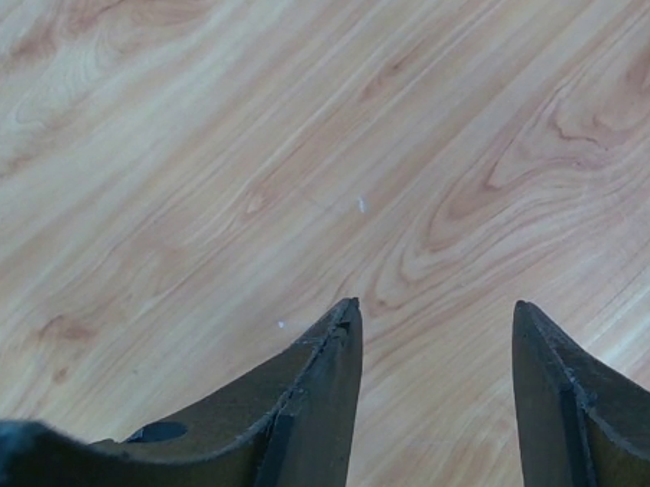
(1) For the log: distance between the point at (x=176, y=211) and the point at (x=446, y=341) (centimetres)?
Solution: 13.4 cm
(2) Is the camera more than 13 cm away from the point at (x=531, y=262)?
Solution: yes
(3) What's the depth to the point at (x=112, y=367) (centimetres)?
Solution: 29.9 cm
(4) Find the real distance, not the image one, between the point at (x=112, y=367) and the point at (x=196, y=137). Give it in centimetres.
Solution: 10.9 cm
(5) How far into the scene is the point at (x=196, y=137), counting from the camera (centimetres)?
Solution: 29.5 cm
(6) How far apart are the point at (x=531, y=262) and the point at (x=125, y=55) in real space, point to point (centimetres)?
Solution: 20.6 cm
